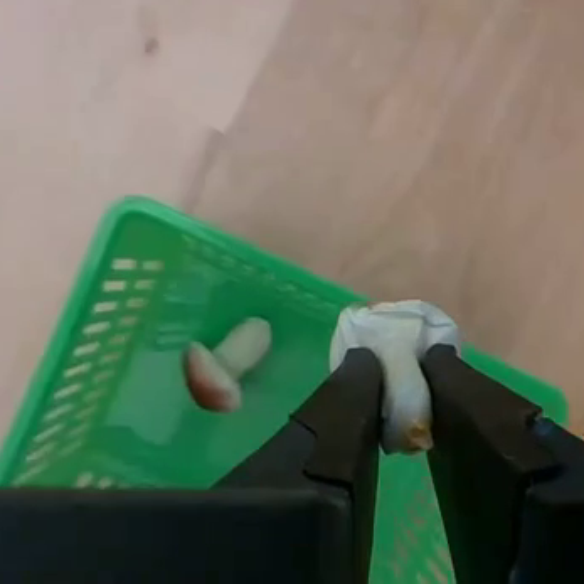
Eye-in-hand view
What translation, sideways and vertical only, points the jaws at the green basket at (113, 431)? (Unit: millimetres) Answer in JSON. Use signs: + is left and down. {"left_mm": 97, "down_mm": 66}
What is the depth gap between the gripper fingertips and the green basket, along the approach direction only? (Unit: millimetres) Answer in JSON. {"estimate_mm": 77}
